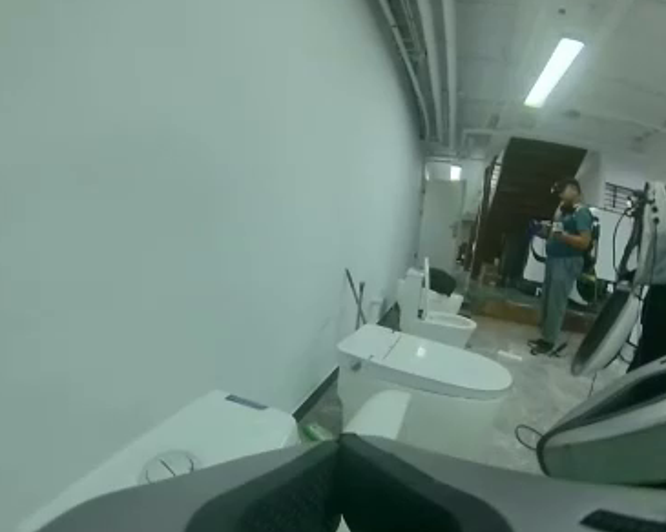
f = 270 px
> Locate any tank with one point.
[177, 465]
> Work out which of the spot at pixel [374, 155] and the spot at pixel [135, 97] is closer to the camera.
spot at pixel [135, 97]
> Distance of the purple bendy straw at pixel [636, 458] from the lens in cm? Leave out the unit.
not in view
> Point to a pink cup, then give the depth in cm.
no pink cup visible
